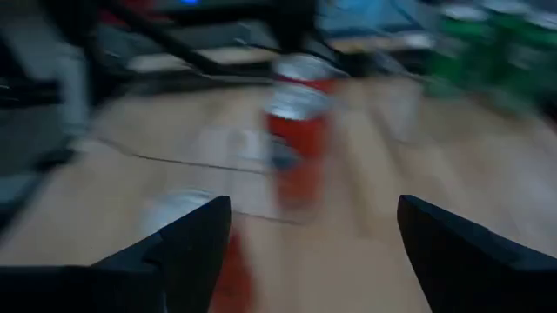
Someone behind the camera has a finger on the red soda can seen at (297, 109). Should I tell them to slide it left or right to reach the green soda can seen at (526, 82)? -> right
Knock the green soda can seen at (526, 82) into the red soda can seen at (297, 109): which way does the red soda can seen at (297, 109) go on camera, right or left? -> left
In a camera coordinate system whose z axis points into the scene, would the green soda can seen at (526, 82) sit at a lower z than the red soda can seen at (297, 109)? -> no
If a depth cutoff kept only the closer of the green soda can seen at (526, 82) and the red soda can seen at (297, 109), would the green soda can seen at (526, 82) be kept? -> no
